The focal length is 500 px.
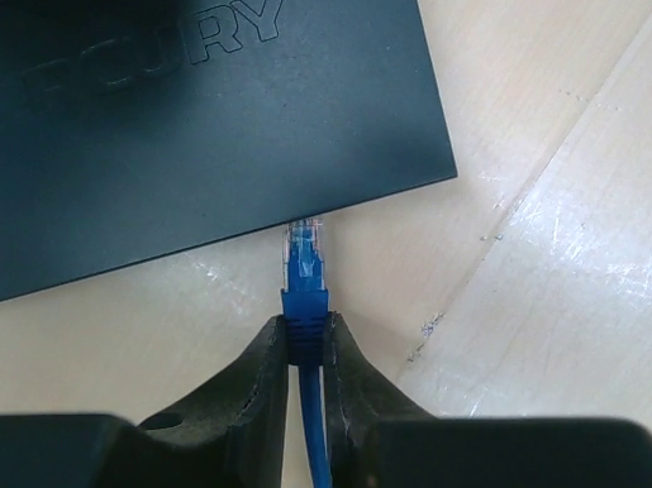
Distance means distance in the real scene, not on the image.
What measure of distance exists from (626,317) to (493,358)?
42 millimetres

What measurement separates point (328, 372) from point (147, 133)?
0.07 meters

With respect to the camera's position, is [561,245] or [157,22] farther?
[561,245]

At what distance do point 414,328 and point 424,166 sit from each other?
5.6cm

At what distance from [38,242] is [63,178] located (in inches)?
0.74

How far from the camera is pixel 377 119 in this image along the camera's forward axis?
123 millimetres

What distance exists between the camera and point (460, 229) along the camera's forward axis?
15.1 centimetres

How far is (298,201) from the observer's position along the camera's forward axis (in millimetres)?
127

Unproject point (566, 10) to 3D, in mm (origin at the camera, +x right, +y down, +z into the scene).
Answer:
(66, -64, 139)

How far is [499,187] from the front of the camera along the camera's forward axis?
0.486 feet

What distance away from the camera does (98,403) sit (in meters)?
0.17

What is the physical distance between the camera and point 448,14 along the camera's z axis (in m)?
0.14

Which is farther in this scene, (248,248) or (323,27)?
(248,248)

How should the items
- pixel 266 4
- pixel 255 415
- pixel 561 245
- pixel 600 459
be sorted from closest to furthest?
pixel 600 459 < pixel 255 415 < pixel 266 4 < pixel 561 245

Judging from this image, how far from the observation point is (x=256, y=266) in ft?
0.52

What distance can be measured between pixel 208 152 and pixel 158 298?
6.0 centimetres

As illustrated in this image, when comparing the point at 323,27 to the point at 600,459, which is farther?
the point at 323,27

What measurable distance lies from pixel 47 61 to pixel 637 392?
194 mm

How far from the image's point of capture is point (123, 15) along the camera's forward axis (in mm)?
123

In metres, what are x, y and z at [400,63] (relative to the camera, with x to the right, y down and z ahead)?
(0.018, -0.043, 0.120)

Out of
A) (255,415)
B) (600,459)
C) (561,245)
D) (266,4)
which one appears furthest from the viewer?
(561,245)

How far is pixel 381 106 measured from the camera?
0.401 ft

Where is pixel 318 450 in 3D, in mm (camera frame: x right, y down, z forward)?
(-2, 62, 147)
